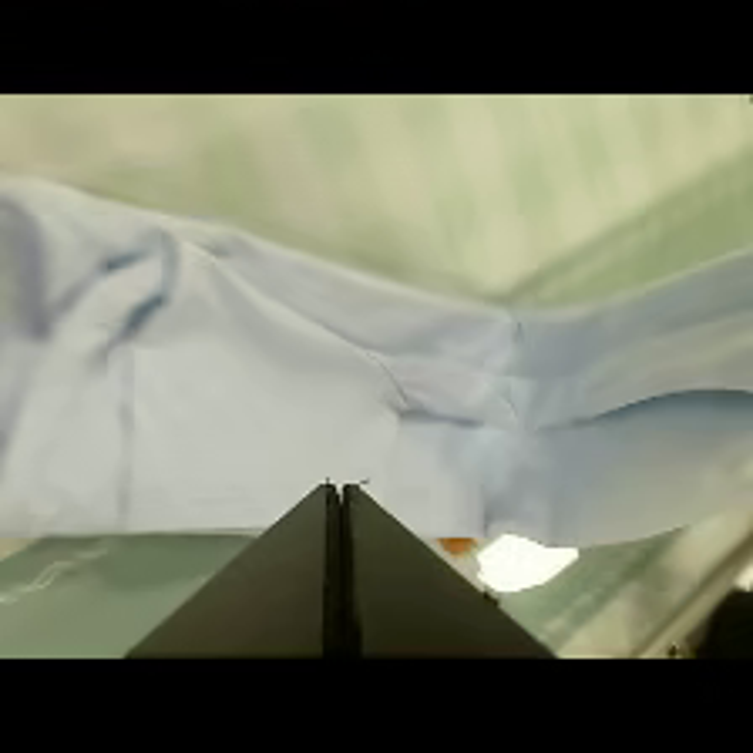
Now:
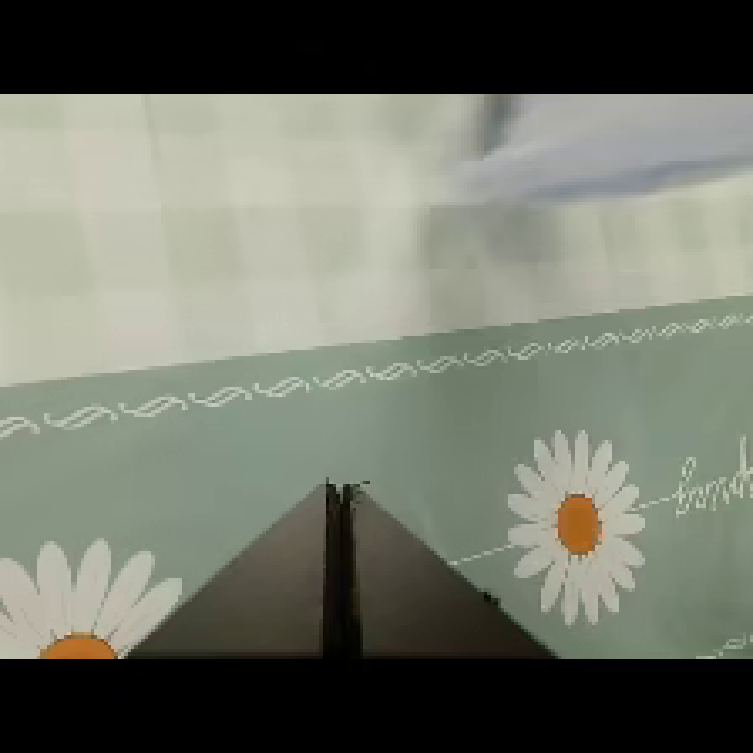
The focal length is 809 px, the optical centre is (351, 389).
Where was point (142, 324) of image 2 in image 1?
out of view
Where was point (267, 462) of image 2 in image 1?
[149, 587]
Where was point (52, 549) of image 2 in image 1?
out of view
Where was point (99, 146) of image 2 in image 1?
out of view
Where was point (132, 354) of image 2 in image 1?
out of view
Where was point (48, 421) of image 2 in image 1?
out of view
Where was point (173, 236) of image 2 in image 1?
out of view
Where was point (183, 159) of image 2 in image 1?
out of view
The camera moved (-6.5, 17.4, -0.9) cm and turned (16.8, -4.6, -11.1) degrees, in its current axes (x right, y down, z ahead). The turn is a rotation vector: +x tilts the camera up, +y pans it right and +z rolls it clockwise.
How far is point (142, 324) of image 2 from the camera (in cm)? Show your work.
Same point in image 1: out of view, so can't triangulate
Depth by eye ≈ 38.8 cm
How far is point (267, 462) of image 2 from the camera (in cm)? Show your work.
Same point in image 1: (149, 587)
Lens distortion: small
With the camera's turn undone = (149, 587) rotated by (-16.8, 4.6, 11.1) degrees = (136, 814)
Disparity in y = 814 - 462 = 352 px
Pixels from centre = 814 - 389 = 425 px
Depth = (focal length × move down - pixels from centre × move ahead) / disparity = (809 × 17.4 - 425 × (-0.9)) / 352 = (14076.6 - (-382.5)) / 352 = 14459.1 / 352 = 41.1 cm
